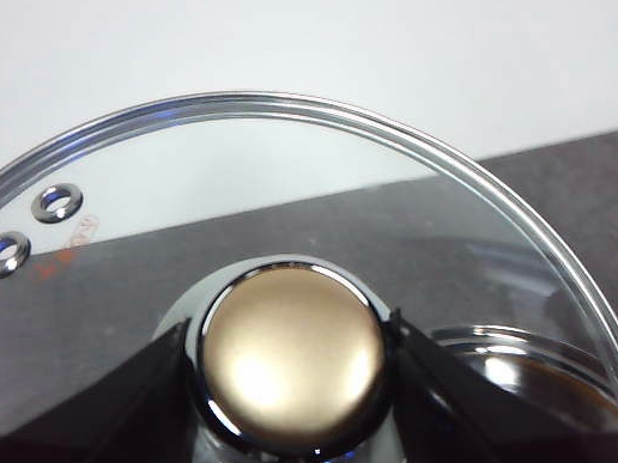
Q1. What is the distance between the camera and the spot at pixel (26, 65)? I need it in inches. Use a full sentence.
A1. The camera depth at the spot at pixel (26, 65) is 26.0 in.

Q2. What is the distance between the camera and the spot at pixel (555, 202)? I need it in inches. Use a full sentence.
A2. The camera depth at the spot at pixel (555, 202) is 31.6 in.

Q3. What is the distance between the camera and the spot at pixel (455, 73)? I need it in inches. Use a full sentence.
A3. The camera depth at the spot at pixel (455, 73) is 31.7 in.

